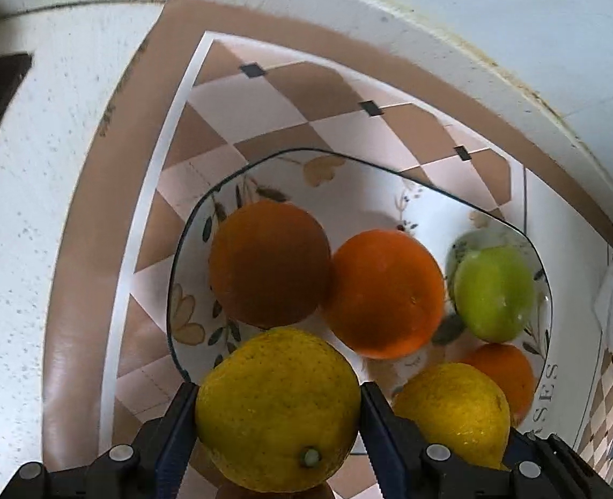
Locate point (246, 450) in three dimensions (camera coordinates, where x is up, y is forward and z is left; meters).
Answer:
(-0.056, 0.079, 0.016)

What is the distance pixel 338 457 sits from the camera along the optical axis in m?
0.087

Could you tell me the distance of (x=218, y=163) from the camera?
7.12 inches

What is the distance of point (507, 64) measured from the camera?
0.203 metres

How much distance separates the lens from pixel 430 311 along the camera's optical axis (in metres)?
0.145

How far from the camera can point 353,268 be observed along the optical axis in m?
0.144

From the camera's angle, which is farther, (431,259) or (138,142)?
(138,142)

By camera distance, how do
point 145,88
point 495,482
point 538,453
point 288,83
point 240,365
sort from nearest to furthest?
point 495,482, point 240,365, point 538,453, point 145,88, point 288,83

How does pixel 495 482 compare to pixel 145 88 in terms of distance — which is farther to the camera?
pixel 145 88

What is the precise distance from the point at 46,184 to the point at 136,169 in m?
0.060

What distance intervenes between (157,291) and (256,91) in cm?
13.7

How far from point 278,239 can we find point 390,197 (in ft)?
0.297

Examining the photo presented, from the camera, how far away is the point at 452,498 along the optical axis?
0.052m

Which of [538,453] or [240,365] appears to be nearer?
[240,365]

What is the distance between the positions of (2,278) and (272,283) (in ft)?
0.558

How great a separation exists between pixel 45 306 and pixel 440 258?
247mm

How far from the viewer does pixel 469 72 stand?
8.56 inches

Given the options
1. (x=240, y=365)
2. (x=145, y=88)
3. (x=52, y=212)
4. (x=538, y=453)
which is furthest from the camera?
(x=145, y=88)

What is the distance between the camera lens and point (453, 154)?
23.2 cm

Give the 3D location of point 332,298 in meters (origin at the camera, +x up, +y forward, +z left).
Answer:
(-0.022, 0.146, -0.012)

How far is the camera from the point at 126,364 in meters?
0.153

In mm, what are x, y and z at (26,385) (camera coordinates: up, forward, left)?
(-75, 132, 169)

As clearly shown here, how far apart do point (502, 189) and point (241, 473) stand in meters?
0.278
